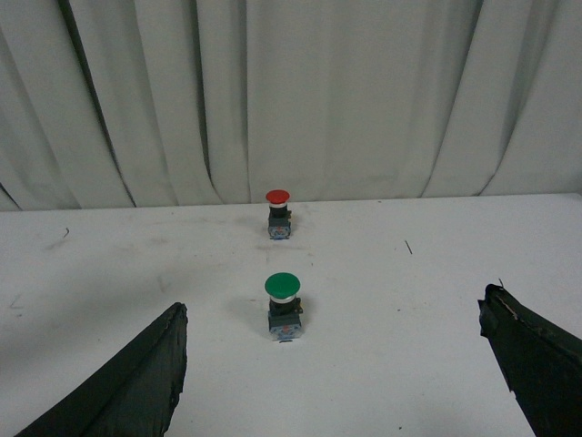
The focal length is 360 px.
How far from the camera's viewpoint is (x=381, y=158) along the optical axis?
0.647 metres

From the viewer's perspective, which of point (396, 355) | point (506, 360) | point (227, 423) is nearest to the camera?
point (506, 360)

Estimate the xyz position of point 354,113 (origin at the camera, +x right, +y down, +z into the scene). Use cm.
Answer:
(10.3, -18.1, 59.7)

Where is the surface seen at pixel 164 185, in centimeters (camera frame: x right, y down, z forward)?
(-23.9, -7.1, 67.8)

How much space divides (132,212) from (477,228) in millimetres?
629

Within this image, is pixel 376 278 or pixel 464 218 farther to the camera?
pixel 464 218

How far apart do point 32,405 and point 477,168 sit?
73.2 cm

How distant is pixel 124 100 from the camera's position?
580 millimetres

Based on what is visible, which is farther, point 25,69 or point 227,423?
point 25,69

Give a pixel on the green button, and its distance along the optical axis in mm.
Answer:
[283,305], 388 mm

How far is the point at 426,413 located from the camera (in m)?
0.340

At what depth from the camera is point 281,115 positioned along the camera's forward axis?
1.949 feet

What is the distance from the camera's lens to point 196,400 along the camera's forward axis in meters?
0.359

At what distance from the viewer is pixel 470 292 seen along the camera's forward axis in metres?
0.480

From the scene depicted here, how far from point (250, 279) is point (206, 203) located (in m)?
0.249

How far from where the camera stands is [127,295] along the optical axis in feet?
1.624

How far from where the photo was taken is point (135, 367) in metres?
0.073

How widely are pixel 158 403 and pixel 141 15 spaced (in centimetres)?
56.7
